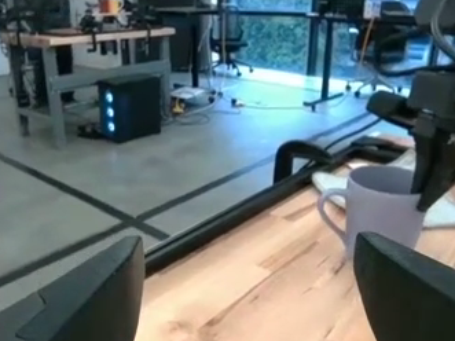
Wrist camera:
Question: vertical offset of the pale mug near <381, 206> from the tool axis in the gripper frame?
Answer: down: 12.6 centimeters

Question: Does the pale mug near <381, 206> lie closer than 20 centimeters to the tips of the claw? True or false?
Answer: false

